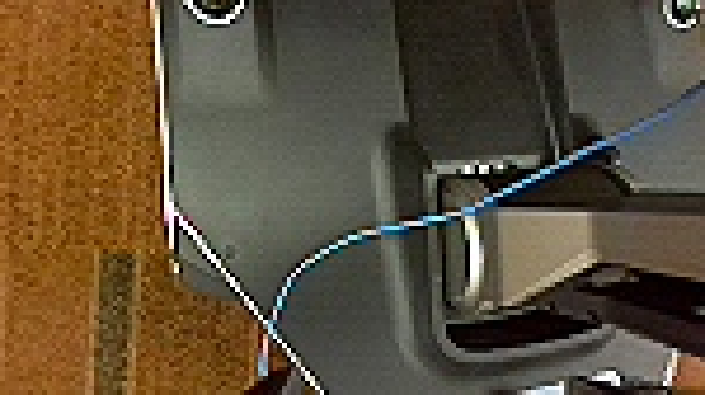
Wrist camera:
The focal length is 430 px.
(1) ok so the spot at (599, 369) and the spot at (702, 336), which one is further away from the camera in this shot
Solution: Of the spot at (599, 369) and the spot at (702, 336), the more distant from the viewpoint is the spot at (599, 369).
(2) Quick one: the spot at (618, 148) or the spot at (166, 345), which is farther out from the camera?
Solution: Comparing the spot at (166, 345) with the spot at (618, 148), the object at greater depth is the spot at (166, 345).
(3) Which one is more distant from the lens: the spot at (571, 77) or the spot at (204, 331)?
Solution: Between the spot at (571, 77) and the spot at (204, 331), the more distant from the lens is the spot at (204, 331).
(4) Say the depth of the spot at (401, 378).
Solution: The distance between the camera and the spot at (401, 378) comes out to 14.9 inches.
